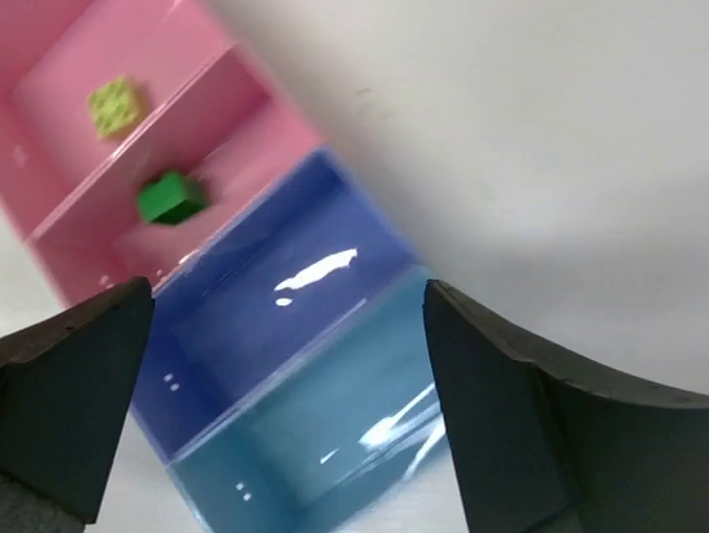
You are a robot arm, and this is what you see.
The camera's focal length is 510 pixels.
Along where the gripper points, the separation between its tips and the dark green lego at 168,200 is thirteen centimetres.
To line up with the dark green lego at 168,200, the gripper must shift left.
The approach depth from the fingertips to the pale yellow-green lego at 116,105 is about twenty centimetres.
